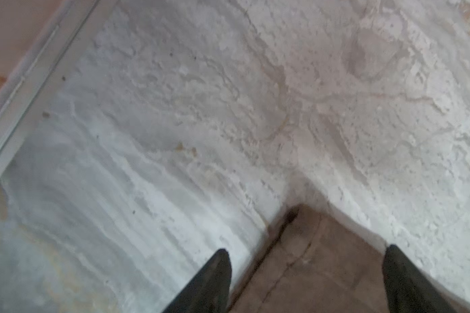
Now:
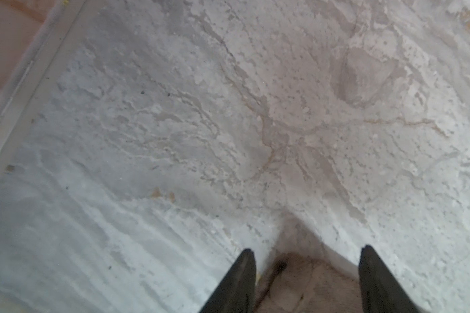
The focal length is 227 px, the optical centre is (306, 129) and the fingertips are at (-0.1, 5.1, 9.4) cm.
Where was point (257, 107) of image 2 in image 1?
[275, 75]
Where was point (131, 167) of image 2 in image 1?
[158, 122]
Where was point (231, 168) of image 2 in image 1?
[249, 128]
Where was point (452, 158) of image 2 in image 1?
[446, 132]
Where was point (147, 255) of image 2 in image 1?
[168, 203]
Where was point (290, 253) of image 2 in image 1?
[301, 204]
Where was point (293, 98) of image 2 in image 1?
[308, 69]
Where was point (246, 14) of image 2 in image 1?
out of view
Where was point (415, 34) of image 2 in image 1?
[419, 20]
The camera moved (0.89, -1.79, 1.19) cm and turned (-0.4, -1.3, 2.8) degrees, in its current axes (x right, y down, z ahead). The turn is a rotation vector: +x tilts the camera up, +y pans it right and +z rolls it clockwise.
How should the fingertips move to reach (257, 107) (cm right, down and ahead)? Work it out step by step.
Match in image 1: (275, 75)
Lens distortion: small
Without the rotation = (275, 75) rotated by (0.4, 1.3, -2.8) degrees = (278, 75)
Parallax in y = 75 − 107 = -32 px
Pixels from centre = 75 − 129 = -54 px
Depth = (focal length × move down − pixels from centre × move ahead) / parallax = (227 × (-1.79) − (-54) × 1.19) / (-32) = (-406.33 − (-64.26)) / (-32) = -342.07 / (-32) = 10.7 cm
Right of the camera = (x − centre x) × depth / focal length = (257 − 306) × 10.7 / 227 = -2.3 cm
Down from the camera = (y − centre y) × depth / focal length = (107 − 129) × 10.7 / 227 = -1.0 cm
From the fingertips = (right, down, depth) − fingertips = (-2.3, -1.0, 10.7) − (-0.1, 5.1, 9.4) = (-2.2, -6.1, 1.3) cm
Between the fingers? no
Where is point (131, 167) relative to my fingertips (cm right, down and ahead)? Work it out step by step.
Match in image 1: (158, 122)
Lens distortion: small, but non-square pixels can throw off triangulation
Depth ≈ 11.0 cm
Right of the camera ≈ -8.4 cm
Down from the camera ≈ 1.7 cm
From the fingertips = (right, down, depth) − fingertips = (-8.4, 1.7, 11.0) − (-0.1, 5.1, 9.4) = (-8.3, -3.4, 1.6) cm
Between the fingers? no
